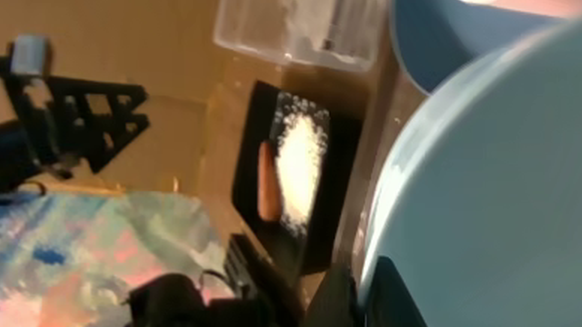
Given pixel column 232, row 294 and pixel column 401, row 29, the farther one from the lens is pixel column 232, row 294.
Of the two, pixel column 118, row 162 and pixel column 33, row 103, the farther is pixel column 118, row 162.
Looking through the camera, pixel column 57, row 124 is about 423 mm away.
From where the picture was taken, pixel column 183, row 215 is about 1159 mm away.
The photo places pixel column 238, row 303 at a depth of 603 mm.
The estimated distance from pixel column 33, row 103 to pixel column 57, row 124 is 42 mm.
